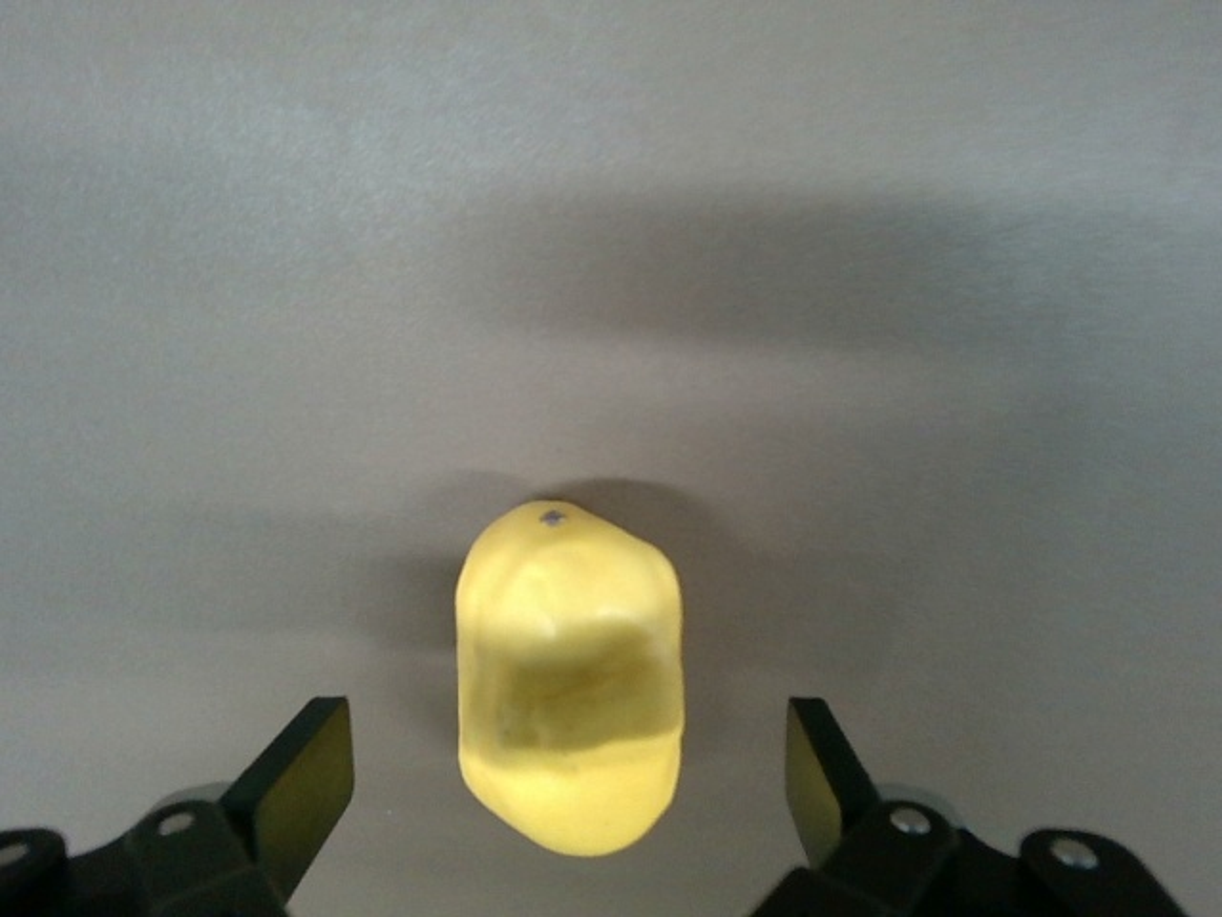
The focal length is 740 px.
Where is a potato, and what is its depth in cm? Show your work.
Position in the image: (571, 675)
Endpoints: (456, 680), (681, 675)
Size in the image = sqrt((681 - 456)^2 + (680 - 675)^2) = 225 px
True size ≈ 5.1 cm
Depth = focal length * true size / size in the image = 740 * 5.1 / 225 = 16.8 cm
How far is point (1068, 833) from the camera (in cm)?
9.8
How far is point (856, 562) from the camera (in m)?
0.195
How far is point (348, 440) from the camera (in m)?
0.190
